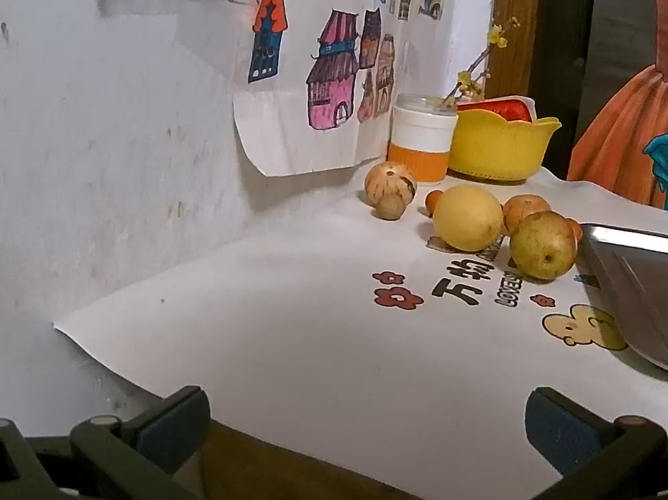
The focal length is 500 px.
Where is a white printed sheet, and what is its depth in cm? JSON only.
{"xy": [336, 343], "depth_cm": 24.7}
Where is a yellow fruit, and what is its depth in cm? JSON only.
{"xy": [468, 217], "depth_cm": 37.9}
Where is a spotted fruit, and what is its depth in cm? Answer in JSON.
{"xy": [389, 181], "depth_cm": 46.6}
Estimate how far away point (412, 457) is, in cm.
17.7
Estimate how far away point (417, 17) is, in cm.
60.4
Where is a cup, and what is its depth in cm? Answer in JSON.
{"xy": [421, 135], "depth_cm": 58.0}
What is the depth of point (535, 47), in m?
0.758
